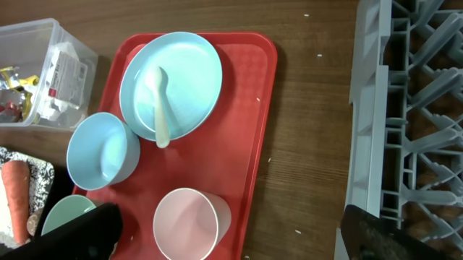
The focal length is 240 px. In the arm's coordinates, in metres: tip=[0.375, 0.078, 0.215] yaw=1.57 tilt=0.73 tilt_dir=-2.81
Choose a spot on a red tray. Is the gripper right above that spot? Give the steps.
Red tray: at (207, 162)
Going straight down, the gripper lands at: (278, 198)
Offset right in the image ≈ -0.098 m
Offset up in the image ≈ 0.050 m
Image right, in the arm's axes = (cos(yaw), sin(yaw)) = (cos(1.57), sin(1.57)) = (0.001, 1.000)
Image up, in the arm's axes = (-sin(yaw), cos(yaw)) = (-1.000, 0.001)
Move = offset right × image right + offset up × image up = -0.098 × (0.001, 1.000) + 0.050 × (-1.000, 0.001) = (-0.050, -0.098) m
Target = tip + move = (0.375, 0.078) + (-0.050, -0.098) = (0.325, -0.020) m
Length of the move = √((-0.050)² + (-0.098)²) = 0.110 m
Lined up (within 0.02 m)? 0.110 ≥ 0.02, so no
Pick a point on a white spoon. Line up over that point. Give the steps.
White spoon: at (153, 79)
Going straight down, the gripper lands at: (278, 198)
Offset right in the image ≈ -0.196 m
Offset up in the image ≈ 0.190 m
Image right, in the arm's axes = (cos(yaw), sin(yaw)) = (cos(1.57), sin(1.57)) = (0.001, 1.000)
Image up, in the arm's axes = (-sin(yaw), cos(yaw)) = (-1.000, 0.001)
Move = offset right × image right + offset up × image up = -0.196 × (0.001, 1.000) + 0.190 × (-1.000, 0.001) = (-0.190, -0.196) m
Target = tip + move = (0.375, 0.078) + (-0.190, -0.196) = (0.185, -0.118) m
Length of the move = √((-0.190)² + (-0.196)²) = 0.273 m
Lined up before moving (within 0.02 m)? 0.273 ≥ 0.02, so no
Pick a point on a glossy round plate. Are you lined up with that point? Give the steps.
Glossy round plate: at (179, 51)
Going straight down, the gripper lands at: (278, 198)
Offset right in the image ≈ -0.154 m
Offset up in the image ≈ 0.238 m
Image right, in the arm's axes = (cos(yaw), sin(yaw)) = (cos(1.57), sin(1.57)) = (0.001, 1.000)
Image up, in the arm's axes = (-sin(yaw), cos(yaw)) = (-1.000, 0.001)
Move = offset right × image right + offset up × image up = -0.154 × (0.001, 1.000) + 0.238 × (-1.000, 0.001) = (-0.238, -0.154) m
Target = tip + move = (0.375, 0.078) + (-0.238, -0.154) = (0.137, -0.076) m
Length of the move = √((-0.238)² + (-0.154)²) = 0.283 m
Lined up (within 0.02 m)? 0.283 ≥ 0.02, so no
